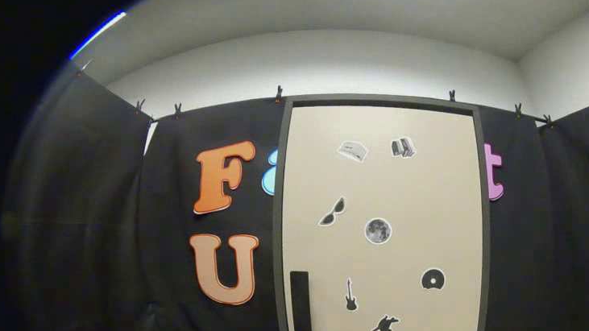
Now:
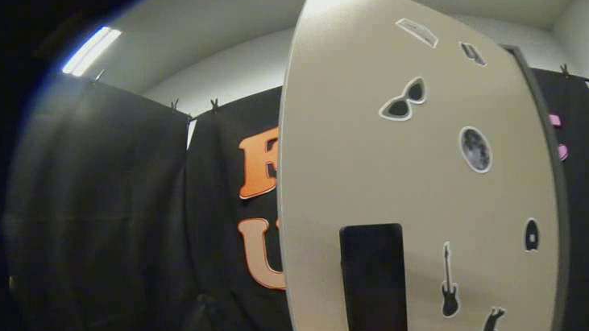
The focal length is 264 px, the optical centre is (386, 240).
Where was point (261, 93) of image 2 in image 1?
[226, 104]
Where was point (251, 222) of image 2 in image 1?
[203, 238]
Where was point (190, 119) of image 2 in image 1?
[151, 122]
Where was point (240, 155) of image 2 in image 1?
[197, 168]
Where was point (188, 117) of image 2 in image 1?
[150, 120]
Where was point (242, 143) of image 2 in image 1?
[200, 156]
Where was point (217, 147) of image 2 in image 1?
[175, 157]
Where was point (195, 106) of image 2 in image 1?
[157, 108]
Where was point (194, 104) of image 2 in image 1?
[156, 105]
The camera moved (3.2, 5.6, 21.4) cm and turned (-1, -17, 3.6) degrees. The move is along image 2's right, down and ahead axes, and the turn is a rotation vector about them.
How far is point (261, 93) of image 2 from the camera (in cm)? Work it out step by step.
Same point in image 1: (226, 104)
Lens distortion: too large to triangulate
Depth by eye ≈ 90.4 cm
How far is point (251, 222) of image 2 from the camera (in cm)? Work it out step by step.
Same point in image 1: (203, 238)
Lens distortion: too large to triangulate
Depth by eye ≈ 87.6 cm
